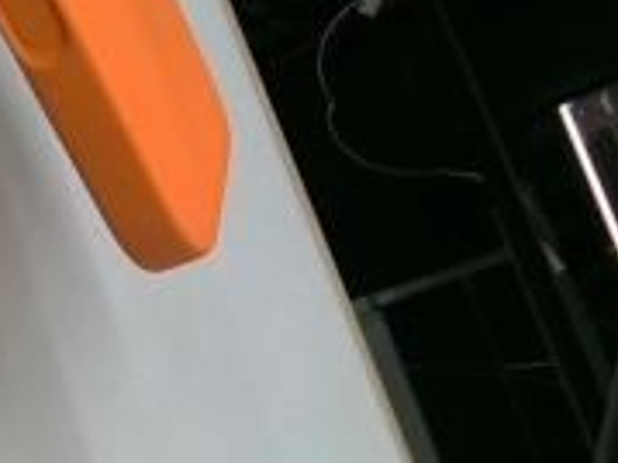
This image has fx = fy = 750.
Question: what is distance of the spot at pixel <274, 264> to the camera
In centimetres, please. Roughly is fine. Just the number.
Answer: 37

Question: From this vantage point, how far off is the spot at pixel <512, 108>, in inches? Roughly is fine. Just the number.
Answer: 52

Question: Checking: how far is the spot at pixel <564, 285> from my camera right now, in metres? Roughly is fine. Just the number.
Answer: 1.04

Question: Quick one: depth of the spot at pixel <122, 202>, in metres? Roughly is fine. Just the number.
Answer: 0.11

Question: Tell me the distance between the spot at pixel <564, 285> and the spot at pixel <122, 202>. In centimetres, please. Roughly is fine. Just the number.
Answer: 100

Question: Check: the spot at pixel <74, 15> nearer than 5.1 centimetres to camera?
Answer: No

